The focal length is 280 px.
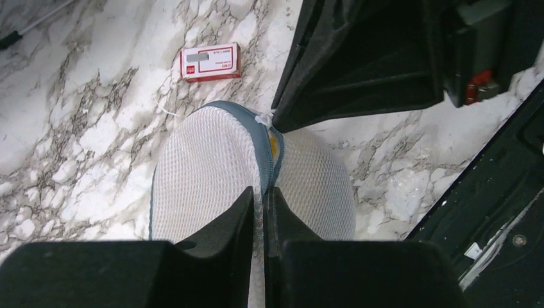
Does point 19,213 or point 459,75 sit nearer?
point 459,75

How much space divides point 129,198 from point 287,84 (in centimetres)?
29.6

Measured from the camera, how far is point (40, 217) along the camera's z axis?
361 millimetres

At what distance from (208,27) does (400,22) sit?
0.979ft

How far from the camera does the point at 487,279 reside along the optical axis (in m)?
0.275

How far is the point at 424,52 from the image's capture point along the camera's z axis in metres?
0.101

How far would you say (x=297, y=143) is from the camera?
0.173 m

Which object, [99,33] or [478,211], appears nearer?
[478,211]

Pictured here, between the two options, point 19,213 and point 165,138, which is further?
point 19,213

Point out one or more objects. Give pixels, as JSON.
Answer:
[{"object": "white mesh laundry bag", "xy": [212, 173]}]

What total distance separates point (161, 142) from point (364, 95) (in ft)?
0.915

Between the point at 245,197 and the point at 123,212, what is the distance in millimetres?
285

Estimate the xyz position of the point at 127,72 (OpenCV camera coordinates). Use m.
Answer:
(-0.189, -0.110, 0.357)

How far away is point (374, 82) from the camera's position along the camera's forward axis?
4.47 inches

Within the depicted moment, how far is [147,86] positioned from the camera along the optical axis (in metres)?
0.351

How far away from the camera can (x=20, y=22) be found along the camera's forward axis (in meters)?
0.389

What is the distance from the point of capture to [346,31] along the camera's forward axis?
3.32 inches

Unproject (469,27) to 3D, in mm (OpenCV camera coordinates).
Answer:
(54, -36, 76)
